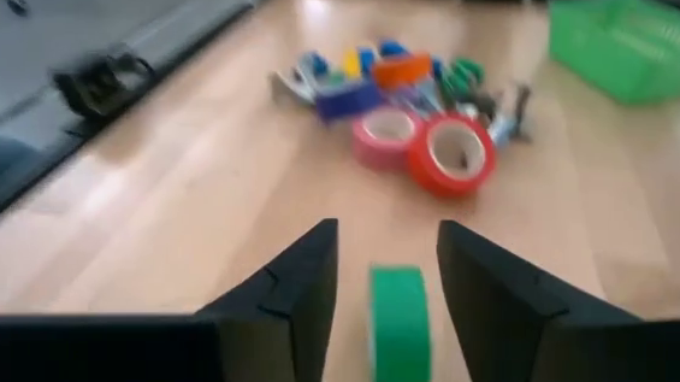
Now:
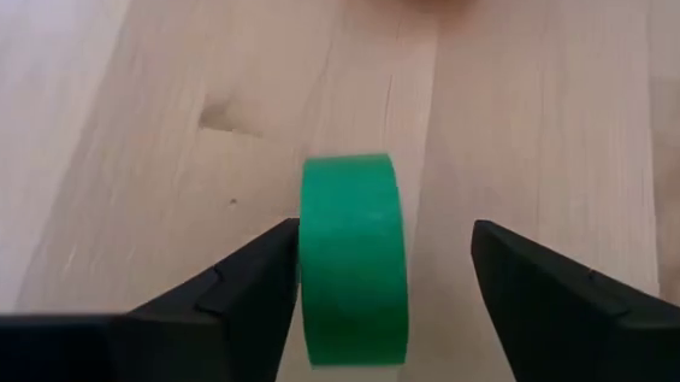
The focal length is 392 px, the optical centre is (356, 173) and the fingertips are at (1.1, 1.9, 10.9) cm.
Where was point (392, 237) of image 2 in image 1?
[420, 304]
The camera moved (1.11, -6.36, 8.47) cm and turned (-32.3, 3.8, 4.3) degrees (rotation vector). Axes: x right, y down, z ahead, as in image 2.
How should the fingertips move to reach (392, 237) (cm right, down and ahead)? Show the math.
Same point in image 1: (420, 304)
Lens distortion: small
Without the rotation = (420, 304) rotated by (32.3, -3.8, -4.3) degrees = (393, 72)
Shift in y = 72 − 237 = -165 px
Pixels from centre = 72 − 173 = -101 px
Depth = (focal length × move down − pixels from centre × move ahead) / shift = (392 × (-6.36) − (-101) × 8.47) / (-165) = (-2493.12 − (-855.47)) / (-165) = -1637.65 / (-165) = 9.9 cm
Right of the camera = (x − centre x) × depth / focal length = (392 − 356) × 9.9 / 392 = 0.9 cm
Down from the camera = (y − centre y) × depth / focal length = (237 − 173) × 9.9 / 392 = 1.6 cm
Offset = (right, down, depth) − fingertips = (0.9, 1.6, 9.9) − (1.1, 1.9, 10.9) = (-0.2, -0.3, -1.0) cm
If I closed now, would that point be between the fingertips? yes
